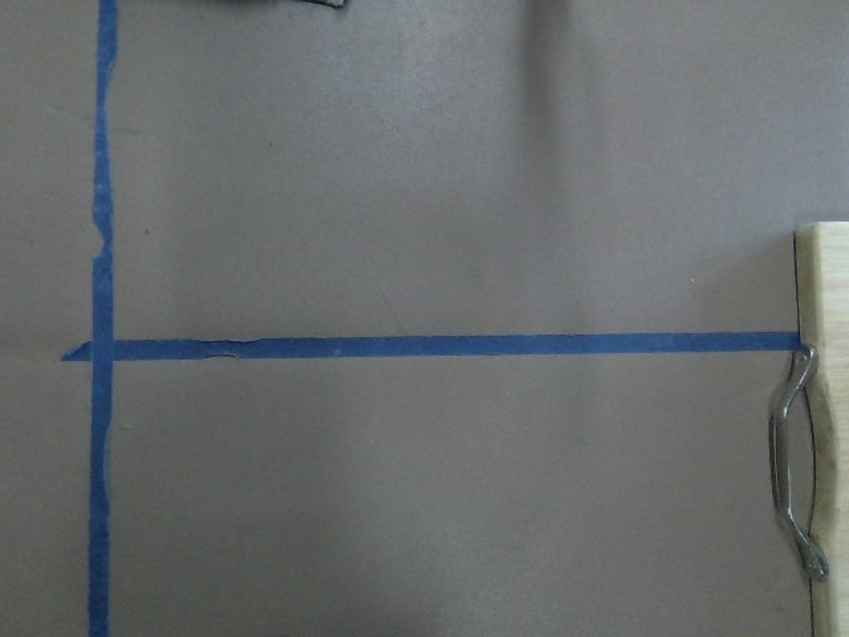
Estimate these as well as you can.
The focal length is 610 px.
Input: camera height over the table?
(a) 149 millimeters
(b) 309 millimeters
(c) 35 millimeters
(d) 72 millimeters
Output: (b) 309 millimeters
